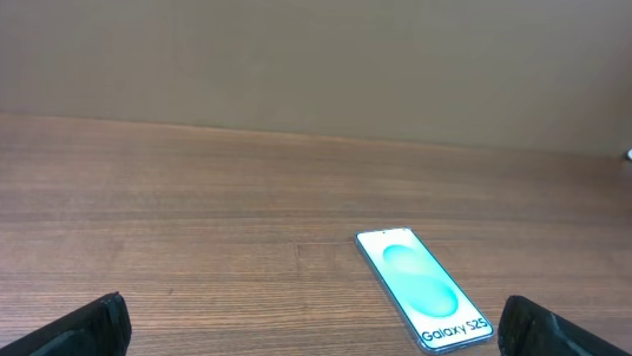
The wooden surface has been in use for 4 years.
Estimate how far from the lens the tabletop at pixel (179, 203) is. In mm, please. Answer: approximately 418 mm
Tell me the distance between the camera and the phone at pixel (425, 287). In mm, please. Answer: approximately 349 mm
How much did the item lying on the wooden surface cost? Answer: I can't tell its price from the photo.
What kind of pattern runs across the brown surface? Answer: Wood grain
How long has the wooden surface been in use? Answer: 4 years
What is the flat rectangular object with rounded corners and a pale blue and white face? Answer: A smartphone
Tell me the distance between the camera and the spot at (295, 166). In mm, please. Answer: approximately 529 mm
